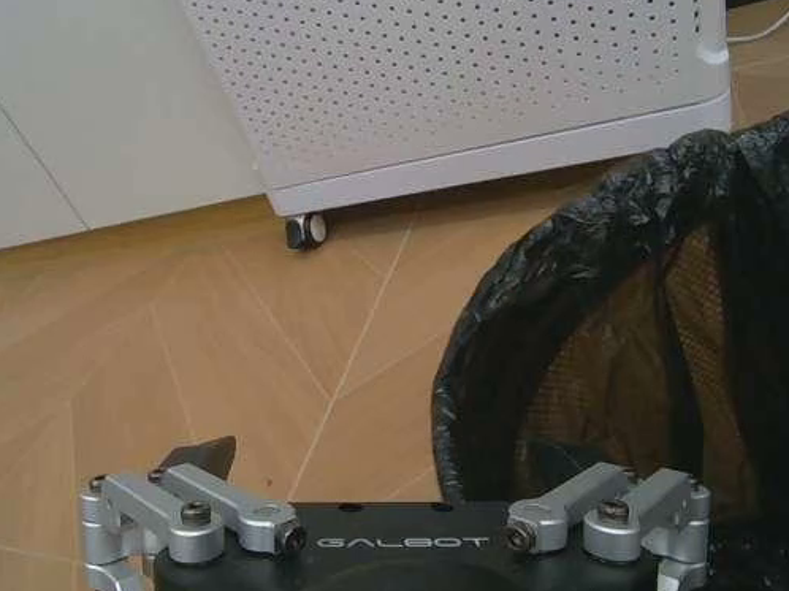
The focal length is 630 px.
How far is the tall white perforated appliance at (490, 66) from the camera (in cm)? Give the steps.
Actual size ≈ 54.5 cm
Edges: (213, 66), (728, 66)
Size in pixels = 728 - 213 = 515 px
Distance = focal length × actual size / size in pixels = 630 × 54.5 / 515 = 66.7 cm
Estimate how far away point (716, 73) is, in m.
0.584
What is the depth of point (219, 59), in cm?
73.0
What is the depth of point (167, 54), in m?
0.794
